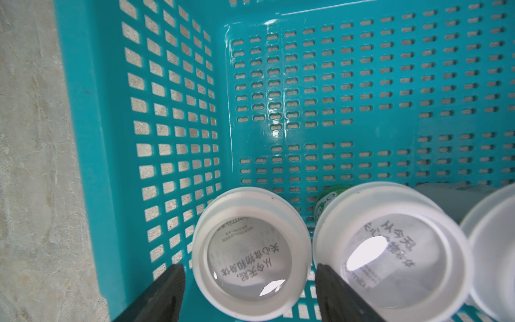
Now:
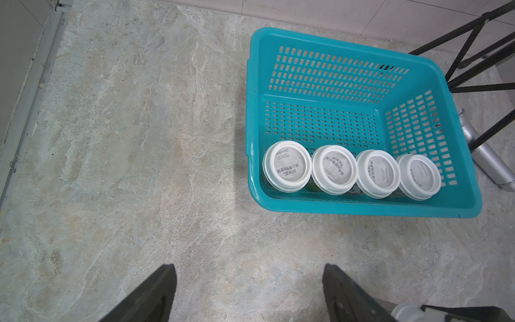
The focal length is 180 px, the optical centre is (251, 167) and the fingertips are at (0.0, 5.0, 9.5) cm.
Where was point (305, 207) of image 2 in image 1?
out of view
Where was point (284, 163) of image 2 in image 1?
[241, 246]
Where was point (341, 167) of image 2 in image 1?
[410, 252]
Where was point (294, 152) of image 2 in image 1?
[264, 223]
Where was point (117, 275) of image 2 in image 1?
out of view
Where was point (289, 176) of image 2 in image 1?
[252, 282]
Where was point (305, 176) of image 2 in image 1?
[289, 294]
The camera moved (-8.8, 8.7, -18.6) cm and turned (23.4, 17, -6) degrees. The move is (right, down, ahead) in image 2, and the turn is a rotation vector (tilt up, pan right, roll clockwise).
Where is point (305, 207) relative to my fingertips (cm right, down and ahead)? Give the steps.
In image 1: out of view, so can't triangulate
Depth by eye ~ 21.2 cm
Right of the camera ~ 6.4 cm
Down from the camera ~ 4.4 cm
From the fingertips = (right, down, depth) - fingertips = (6.4, 4.4, 21.2) - (0.0, 5.0, 9.5) = (6.4, -0.6, 11.7) cm
Between the fingers? no
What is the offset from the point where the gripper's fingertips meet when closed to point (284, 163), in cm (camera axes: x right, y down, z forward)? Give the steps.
In image 1: (241, 246)
Lens distortion: small
Without the rotation = (241, 246) rotated by (-23.4, -17, 6) degrees = (152, 369)
Disparity in y = 369 - 163 = 206 px
Pixels from centre = 369 - 167 = 202 px
Depth = (focal length * move down - pixels from centre * move ahead) / disparity = (180 * 8.7 - 202 * (-18.6)) / 206 = (1566 - (-3757.2)) / 206 = 5323.2 / 206 = 25.8 cm
Right of the camera = (x - centre x) * depth / focal length = (284 - 251) * 25.8 / 180 = 4.7 cm
Down from the camera = (y - centre y) * depth / focal length = (163 - 167) * 25.8 / 180 = -0.6 cm
From the fingertips = (right, down, depth) - fingertips = (4.7, -0.6, 25.8) - (0.0, 5.0, 9.5) = (4.7, -5.6, 16.3) cm
Between the fingers? no
